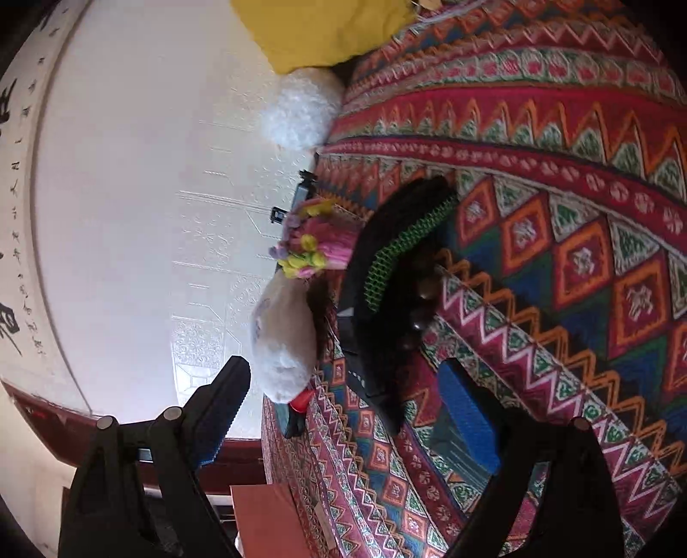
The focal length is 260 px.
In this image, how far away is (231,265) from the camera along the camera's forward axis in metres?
0.62

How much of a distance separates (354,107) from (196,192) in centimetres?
39.1

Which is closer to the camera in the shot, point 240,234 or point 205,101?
point 205,101

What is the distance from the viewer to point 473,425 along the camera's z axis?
72mm

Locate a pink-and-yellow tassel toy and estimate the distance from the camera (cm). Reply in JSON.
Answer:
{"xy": [313, 249], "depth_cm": 24.6}

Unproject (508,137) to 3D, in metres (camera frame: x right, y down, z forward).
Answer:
(0.105, -0.091, 0.119)

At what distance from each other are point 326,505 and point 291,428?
13.6cm

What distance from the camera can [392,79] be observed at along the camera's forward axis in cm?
24.5

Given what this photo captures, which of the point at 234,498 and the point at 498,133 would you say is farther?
the point at 234,498

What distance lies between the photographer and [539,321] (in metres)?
0.10

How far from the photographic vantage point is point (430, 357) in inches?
6.58

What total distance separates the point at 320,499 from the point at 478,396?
33.4 cm

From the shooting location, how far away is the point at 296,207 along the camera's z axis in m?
0.25

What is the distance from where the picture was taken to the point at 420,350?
0.583ft

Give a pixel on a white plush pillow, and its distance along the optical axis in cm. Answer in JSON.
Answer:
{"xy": [281, 339], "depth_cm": 28.3}

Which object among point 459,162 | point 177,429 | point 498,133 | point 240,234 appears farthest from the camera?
point 240,234

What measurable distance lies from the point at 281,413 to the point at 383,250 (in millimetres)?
337

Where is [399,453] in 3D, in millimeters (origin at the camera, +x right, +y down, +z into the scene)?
(47, 134, 172)

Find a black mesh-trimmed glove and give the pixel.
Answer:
(386, 291)

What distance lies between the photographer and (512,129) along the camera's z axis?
0.377ft
